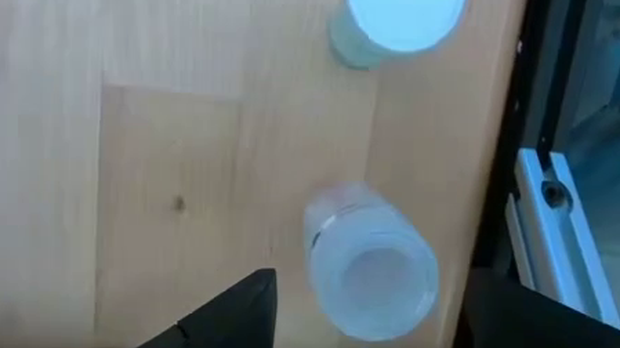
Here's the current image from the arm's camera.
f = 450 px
Between the black metal table rail @ column 539, row 140 and the white-capped pale green bottle @ column 396, row 10, the end-of-arm tool is nearest to the white-capped pale green bottle.
